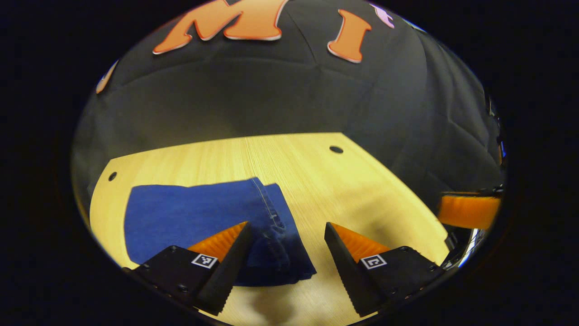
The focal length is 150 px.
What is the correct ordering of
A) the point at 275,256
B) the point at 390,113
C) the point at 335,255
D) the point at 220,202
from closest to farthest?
the point at 335,255 → the point at 275,256 → the point at 220,202 → the point at 390,113

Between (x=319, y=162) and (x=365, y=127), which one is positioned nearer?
(x=319, y=162)

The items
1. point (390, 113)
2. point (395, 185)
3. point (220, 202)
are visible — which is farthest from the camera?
point (390, 113)

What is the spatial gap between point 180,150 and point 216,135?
0.533ft

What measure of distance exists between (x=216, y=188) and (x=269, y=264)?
0.712ft

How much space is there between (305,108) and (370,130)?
1.226 feet

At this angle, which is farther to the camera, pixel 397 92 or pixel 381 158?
pixel 381 158

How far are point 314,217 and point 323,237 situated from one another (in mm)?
54

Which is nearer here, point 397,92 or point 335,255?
point 335,255

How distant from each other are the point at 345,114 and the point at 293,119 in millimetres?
236

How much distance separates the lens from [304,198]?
322 millimetres

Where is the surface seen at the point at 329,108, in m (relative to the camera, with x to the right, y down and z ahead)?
(0.157, -0.253, 0.509)

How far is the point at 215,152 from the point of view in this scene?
0.44m

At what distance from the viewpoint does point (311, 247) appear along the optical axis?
0.716 feet

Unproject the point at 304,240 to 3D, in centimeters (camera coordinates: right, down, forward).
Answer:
(2.9, 15.5, 23.2)

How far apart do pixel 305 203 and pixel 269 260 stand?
6.34 inches

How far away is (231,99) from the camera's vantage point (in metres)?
0.38

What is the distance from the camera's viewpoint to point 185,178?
1.088 feet

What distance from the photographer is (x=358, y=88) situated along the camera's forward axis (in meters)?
0.46

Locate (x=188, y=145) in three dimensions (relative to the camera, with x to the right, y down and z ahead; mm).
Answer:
(-381, -87, 452)

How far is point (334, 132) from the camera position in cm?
61.8

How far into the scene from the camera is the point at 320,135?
23.18 inches

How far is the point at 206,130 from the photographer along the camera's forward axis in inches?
16.90
